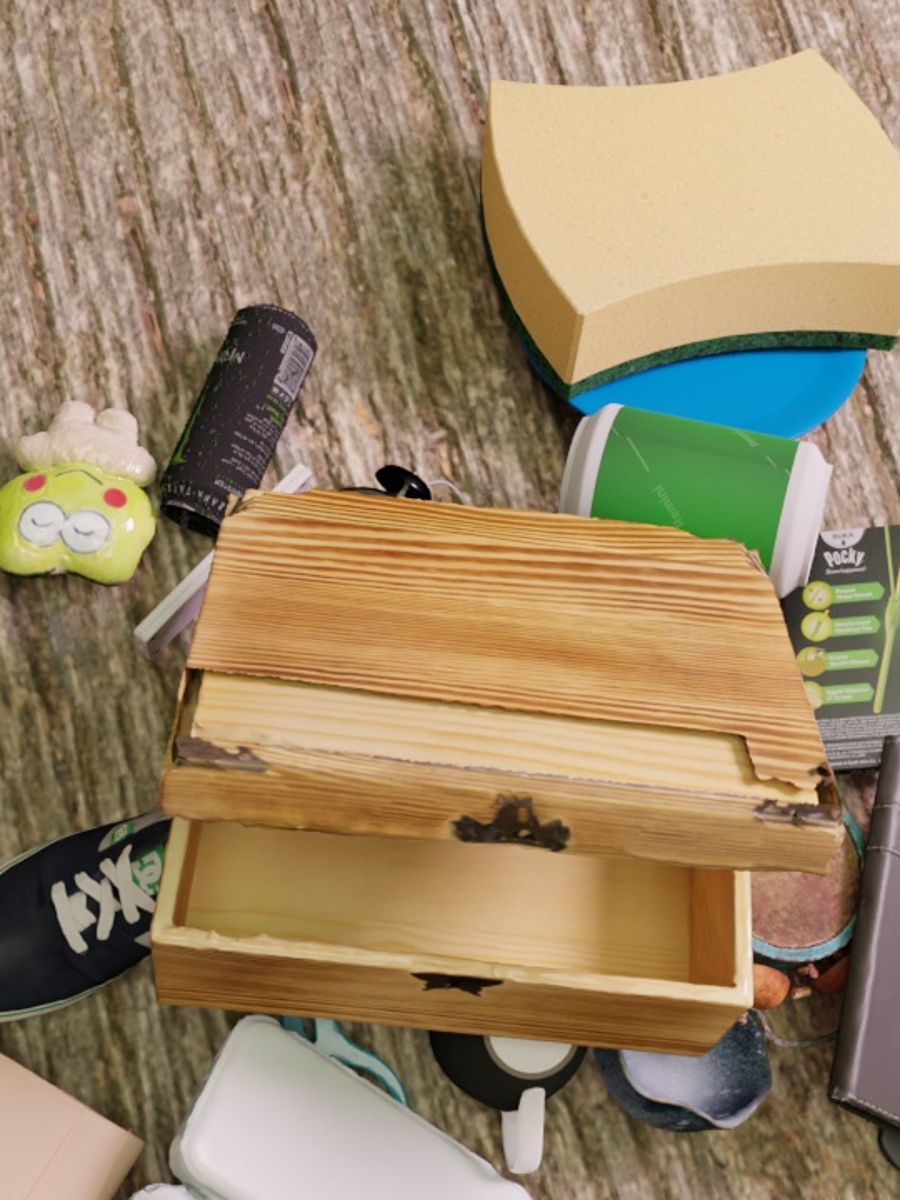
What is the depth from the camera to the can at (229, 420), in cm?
89.7
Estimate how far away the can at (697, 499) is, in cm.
85.4
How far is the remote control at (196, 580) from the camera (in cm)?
87.6
